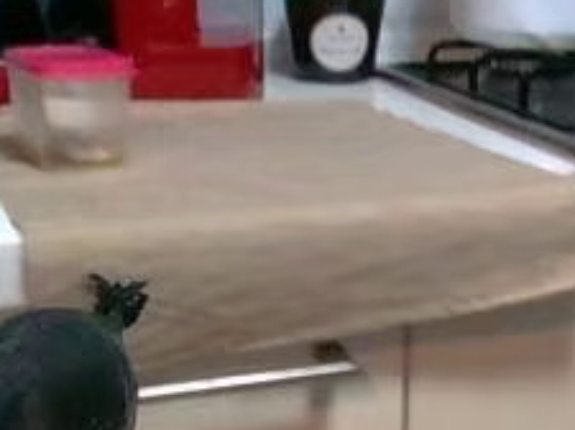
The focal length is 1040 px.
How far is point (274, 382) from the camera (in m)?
0.589
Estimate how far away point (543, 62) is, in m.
0.947
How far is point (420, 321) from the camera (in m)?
0.602
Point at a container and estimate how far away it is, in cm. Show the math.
Pixel: (70, 88)
Opposite edges: (11, 104), (129, 104)
Size in pixels = 129 - 11 = 118 px
True size ≈ 7.6 cm
Depth = focal length * true size / size in pixels = 1040 * 7.6 / 118 = 67.0 cm
